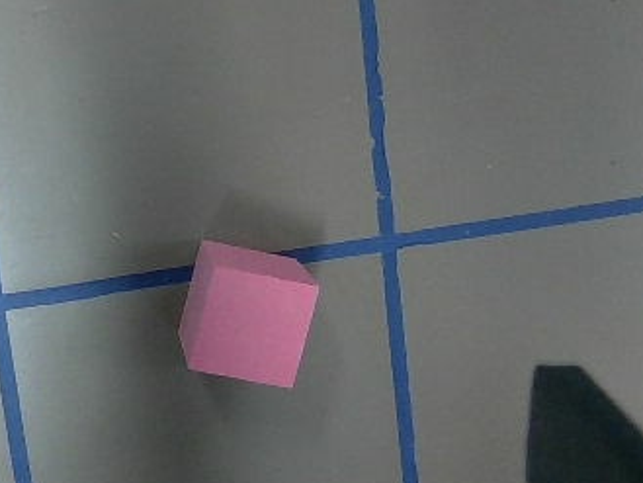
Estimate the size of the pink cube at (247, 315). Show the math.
Physical size ≈ 7.2 cm
Edges: (232, 375), (263, 252)
Size in pixels = √((263 − 232)² + (375 − 252)²) = 127 px
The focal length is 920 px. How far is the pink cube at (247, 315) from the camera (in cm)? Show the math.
Depth = focal length × physical size / size in pixels = 920 × 7.2 / 127 = 52.2 cm
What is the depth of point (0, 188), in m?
0.523
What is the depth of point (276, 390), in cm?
55.7
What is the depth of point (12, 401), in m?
0.542
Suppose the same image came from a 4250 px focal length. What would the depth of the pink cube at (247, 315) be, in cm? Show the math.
Depth = focal length × physical size / size in pixels = 4250 × 7.2 / 127 = 240.9 cm
